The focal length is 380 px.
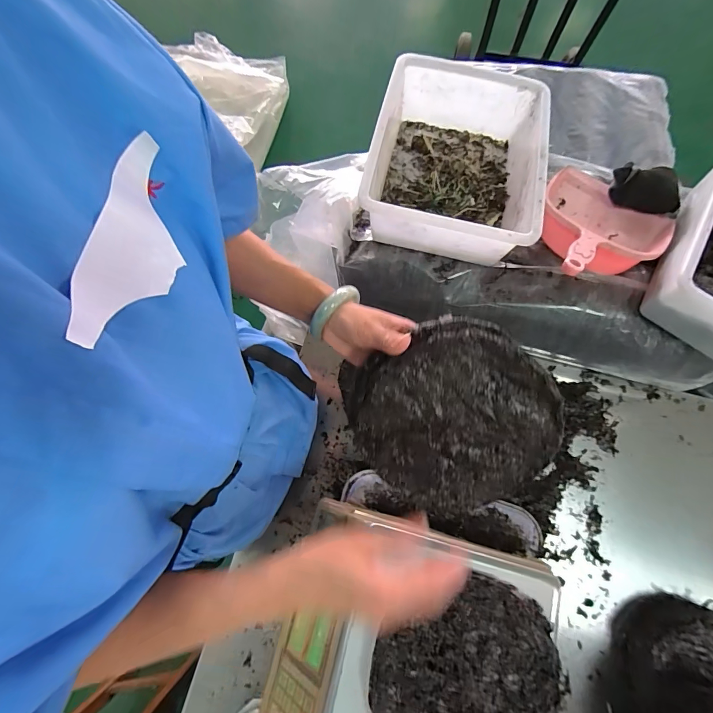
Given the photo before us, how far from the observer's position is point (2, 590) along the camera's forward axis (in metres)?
0.19

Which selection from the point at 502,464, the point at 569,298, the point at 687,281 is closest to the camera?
the point at 502,464

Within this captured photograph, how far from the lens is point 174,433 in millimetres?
241

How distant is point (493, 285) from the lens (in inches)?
26.16

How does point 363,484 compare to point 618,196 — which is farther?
point 618,196

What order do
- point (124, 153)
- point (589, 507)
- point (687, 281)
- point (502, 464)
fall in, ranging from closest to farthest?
point (124, 153), point (502, 464), point (687, 281), point (589, 507)

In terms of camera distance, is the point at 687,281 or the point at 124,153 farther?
the point at 687,281

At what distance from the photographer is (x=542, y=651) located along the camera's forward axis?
40.3cm

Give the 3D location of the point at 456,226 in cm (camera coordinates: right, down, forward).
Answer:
(14.6, -19.1, 55.7)

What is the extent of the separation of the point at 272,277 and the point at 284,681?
501 millimetres

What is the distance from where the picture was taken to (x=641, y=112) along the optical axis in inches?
51.92

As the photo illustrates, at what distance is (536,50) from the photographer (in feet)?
5.13

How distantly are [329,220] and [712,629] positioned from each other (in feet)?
3.55

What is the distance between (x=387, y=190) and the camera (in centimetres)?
70.3

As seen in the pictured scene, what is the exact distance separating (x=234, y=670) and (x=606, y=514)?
71.4 centimetres

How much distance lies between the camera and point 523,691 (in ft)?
1.29

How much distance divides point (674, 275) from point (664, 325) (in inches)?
4.13

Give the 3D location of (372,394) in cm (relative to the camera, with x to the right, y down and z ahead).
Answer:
(1.6, 3.8, 37.9)

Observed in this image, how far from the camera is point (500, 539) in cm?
54.0

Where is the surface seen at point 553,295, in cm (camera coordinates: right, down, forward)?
(33.9, -10.5, 65.4)

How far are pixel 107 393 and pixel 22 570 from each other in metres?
0.10

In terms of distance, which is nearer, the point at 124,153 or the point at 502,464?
the point at 124,153

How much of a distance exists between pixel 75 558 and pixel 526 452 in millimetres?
380
